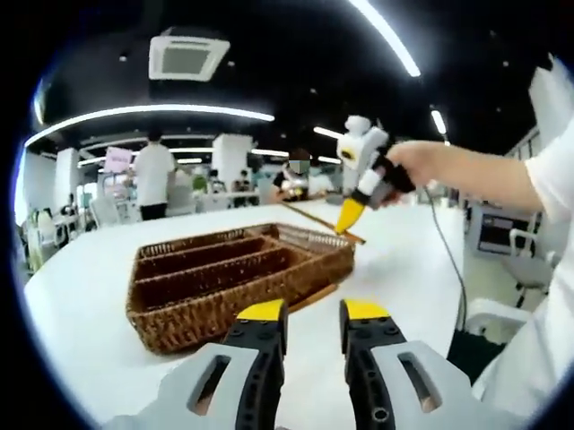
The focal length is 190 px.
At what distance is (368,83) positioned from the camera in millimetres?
2374

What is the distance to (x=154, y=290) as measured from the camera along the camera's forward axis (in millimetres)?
168

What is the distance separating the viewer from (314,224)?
705 mm

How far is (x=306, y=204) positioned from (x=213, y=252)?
1075 mm

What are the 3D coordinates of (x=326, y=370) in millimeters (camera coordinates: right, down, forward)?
(19, 128, 125)

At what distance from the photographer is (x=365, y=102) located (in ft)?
9.709

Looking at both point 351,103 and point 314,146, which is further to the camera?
point 314,146

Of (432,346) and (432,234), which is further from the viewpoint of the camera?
(432,234)

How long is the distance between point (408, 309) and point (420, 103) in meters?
3.941

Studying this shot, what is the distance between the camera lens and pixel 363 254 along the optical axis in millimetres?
399

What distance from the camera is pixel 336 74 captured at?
7.261ft

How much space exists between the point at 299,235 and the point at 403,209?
100.6cm

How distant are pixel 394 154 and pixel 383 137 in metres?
0.035

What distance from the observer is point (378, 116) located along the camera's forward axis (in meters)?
3.331

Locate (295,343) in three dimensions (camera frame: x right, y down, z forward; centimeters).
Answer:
(-1.0, 12.2, 16.0)

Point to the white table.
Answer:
(81, 296)

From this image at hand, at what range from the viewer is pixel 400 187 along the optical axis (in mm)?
283

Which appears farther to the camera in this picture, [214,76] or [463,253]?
[214,76]
